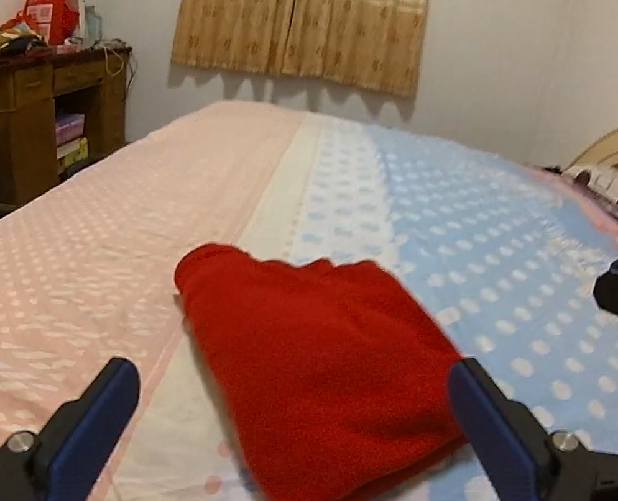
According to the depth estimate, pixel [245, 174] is 63.0 centimeters from the camera.
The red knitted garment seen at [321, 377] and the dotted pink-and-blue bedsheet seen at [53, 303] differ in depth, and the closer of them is the red knitted garment.
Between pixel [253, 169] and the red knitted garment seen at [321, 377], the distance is 50.9 centimeters.
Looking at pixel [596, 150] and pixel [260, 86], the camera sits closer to pixel [596, 150].
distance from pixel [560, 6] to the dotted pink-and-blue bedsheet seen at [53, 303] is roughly 260.5 centimeters
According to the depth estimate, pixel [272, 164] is 70.4 centimeters from the camera.
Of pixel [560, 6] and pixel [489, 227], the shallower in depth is pixel [489, 227].
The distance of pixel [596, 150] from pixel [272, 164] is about 158.2 centimeters.
